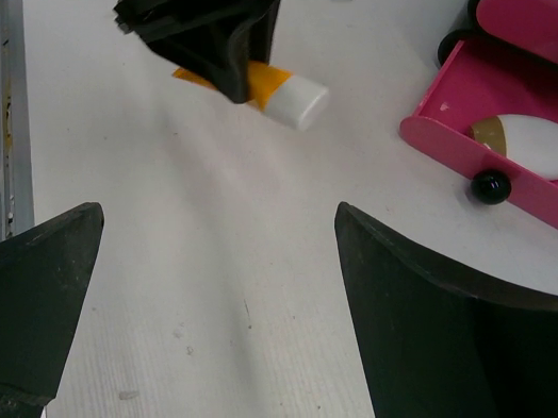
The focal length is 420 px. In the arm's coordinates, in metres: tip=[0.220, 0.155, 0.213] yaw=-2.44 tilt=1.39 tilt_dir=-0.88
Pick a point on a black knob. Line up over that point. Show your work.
Black knob: at (492, 188)
Going straight down, the gripper lands at: (215, 313)
Offset right in the picture ≈ 0.226 m
Offset up in the picture ≈ 0.093 m
Picture right, in the arm's axes = (cos(yaw), sin(yaw)) = (cos(-2.44), sin(-2.44)) = (-0.764, -0.645)
Picture up, in the arm's axes = (-sin(yaw), cos(yaw)) = (0.645, -0.764)
Move = offset right × picture right + offset up × picture up = 0.226 × (-0.764, -0.645) + 0.093 × (0.645, -0.764) = (-0.113, -0.217) m
Goal = tip + move = (0.220, 0.155) + (-0.113, -0.217) = (0.107, -0.062) m
Distance to move = √((-0.113)² + (-0.217)²) = 0.245 m
Already lined up (within 0.02 m)? 0.245 ≥ 0.02, so no
